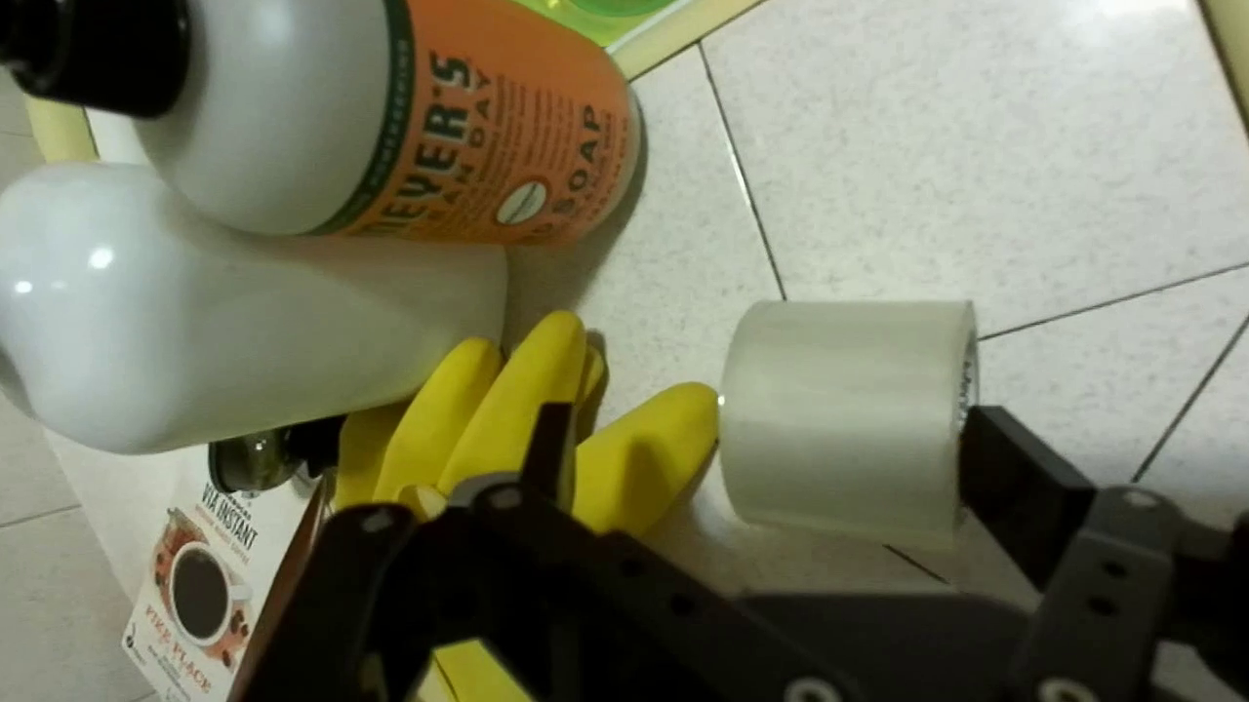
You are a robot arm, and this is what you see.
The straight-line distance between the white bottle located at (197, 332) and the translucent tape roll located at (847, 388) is six inches.
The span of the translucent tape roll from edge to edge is two inches.
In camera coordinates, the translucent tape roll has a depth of six inches.
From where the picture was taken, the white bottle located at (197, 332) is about six inches away.
